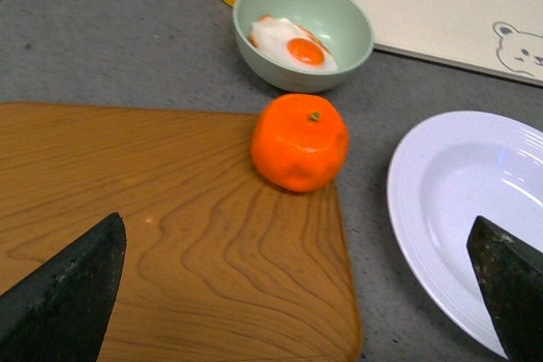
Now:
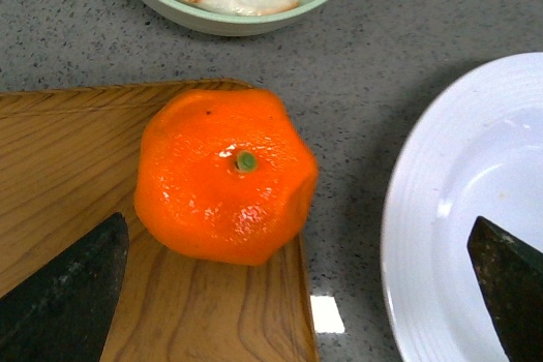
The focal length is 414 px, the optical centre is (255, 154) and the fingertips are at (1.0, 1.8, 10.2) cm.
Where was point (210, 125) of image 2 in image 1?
[297, 104]
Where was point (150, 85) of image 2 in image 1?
[252, 113]
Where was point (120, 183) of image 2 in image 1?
[236, 155]
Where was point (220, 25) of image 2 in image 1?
[296, 75]
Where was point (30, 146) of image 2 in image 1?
[190, 132]
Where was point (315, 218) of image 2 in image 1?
[347, 196]
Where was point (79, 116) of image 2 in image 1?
[216, 121]
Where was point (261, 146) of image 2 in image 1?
[322, 113]
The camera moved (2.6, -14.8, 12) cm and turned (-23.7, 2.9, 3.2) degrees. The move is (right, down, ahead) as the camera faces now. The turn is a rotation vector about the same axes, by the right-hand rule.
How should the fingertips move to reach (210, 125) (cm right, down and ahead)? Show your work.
Same point in image 1: (297, 104)
Lens distortion: small
Corrected for the turn = (297, 104) rotated by (23.7, -2.9, -3.2) degrees = (272, -92)
Parallax in y = -92 - 125 = -217 px
Pixels from centre = -92 - 154 = -246 px
Depth = (focal length * move down - pixels from centre * move ahead) / parallax = (414 * (-14.8) - (-246) * 12) / (-217) = (-6127.2 - (-2952)) / (-217) = -3175.2 / (-217) = 14.6 cm
Right of the camera = (x - centre x) * depth / focal length = (210 - 255) * 14.6 / 414 = -1.6 cm
Down from the camera = (y - centre y) * depth / focal length = (125 - 154) * 14.6 / 414 = -1.0 cm
From the fingertips = (right, down, depth) - fingertips = (-1.6, -1.0, 14.6) - (1.0, 1.8, 10.2) = (-2.6, -2.8, 4.4) cm
Would the fingertips close on that exact spot? no
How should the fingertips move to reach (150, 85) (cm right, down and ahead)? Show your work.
Same point in image 1: (252, 113)
Lens distortion: small
Corrected for the turn = (252, 113) rotated by (23.7, -2.9, -3.2) degrees = (221, -78)
Parallax in y = -78 - 85 = -163 px
Pixels from centre = -78 - 154 = -232 px
Depth = (focal length * move down - pixels from centre * move ahead) / parallax = (414 * (-14.8) - (-232) * 12) / (-163) = (-6127.2 - (-2784)) / (-163) = -3343.2 / (-163) = 20.5 cm
Right of the camera = (x - centre x) * depth / focal length = (150 - 255) * 20.5 / 414 = -5.2 cm
Down from the camera = (y - centre y) * depth / focal length = (85 - 154) * 20.5 / 414 = -3.4 cm
From the fingertips = (right, down, depth) - fingertips = (-5.2, -3.4, 20.5) - (1.0, 1.8, 10.2) = (-6.2, -5.2, 10.3) cm
Would the fingertips close on that exact spot? no
